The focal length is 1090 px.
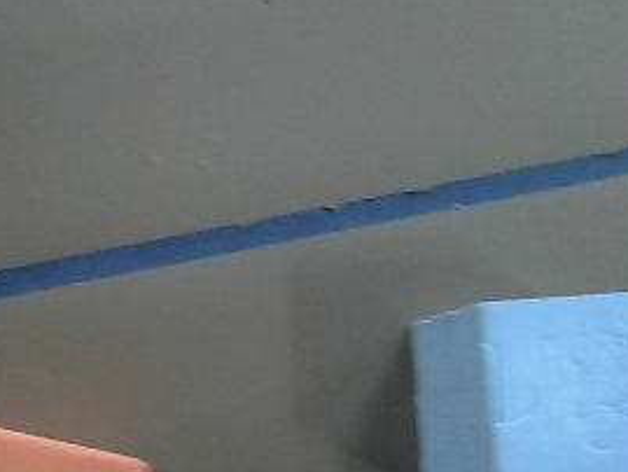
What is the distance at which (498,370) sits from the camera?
0.33 m

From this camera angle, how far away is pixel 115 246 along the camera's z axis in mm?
364

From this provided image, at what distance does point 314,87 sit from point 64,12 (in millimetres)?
91

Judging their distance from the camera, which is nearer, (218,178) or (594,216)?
(218,178)

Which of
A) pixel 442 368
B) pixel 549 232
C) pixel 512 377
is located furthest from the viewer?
pixel 549 232

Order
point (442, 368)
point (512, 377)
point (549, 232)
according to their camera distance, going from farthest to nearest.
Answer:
1. point (549, 232)
2. point (442, 368)
3. point (512, 377)

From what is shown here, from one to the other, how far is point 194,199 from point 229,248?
2.1 cm

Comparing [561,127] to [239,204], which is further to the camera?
[561,127]

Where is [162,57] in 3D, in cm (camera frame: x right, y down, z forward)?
(-5.3, -6.2, 37.7)

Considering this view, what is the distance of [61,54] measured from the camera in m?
0.37

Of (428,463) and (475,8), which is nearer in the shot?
(428,463)

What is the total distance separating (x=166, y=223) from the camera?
0.37 m

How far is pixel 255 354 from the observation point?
371mm

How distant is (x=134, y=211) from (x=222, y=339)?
0.175ft

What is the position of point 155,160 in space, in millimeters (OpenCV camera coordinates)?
(-54, -26, 371)

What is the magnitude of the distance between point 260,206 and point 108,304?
63 millimetres

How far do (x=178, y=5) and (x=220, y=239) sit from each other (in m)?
0.08

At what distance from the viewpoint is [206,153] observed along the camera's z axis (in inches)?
14.82

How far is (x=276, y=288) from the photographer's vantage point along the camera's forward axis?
376 millimetres

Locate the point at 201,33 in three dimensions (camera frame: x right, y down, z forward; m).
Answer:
(-0.039, -0.071, 0.382)

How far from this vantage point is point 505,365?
0.33m

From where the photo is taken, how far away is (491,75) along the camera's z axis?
40.8 centimetres

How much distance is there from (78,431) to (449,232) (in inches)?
5.83
